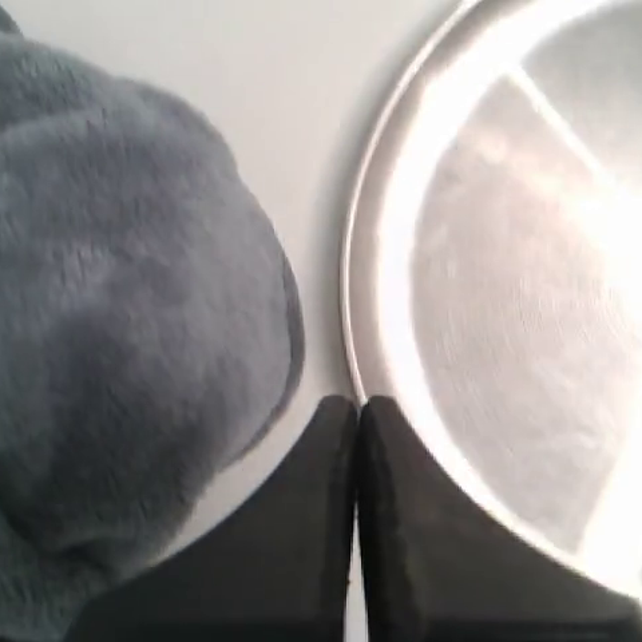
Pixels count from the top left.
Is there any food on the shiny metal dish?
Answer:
No, there is no food on the part of the metal dish that I can see.
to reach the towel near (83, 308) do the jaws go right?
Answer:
No.
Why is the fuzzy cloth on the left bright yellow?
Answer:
The fuzzy cloth on the left is grey, not bright yellow.
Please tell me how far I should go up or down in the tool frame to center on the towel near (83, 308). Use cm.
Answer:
up: 1.3
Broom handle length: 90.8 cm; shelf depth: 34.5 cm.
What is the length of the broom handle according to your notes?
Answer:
90.8 cm
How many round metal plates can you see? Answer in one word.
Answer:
One
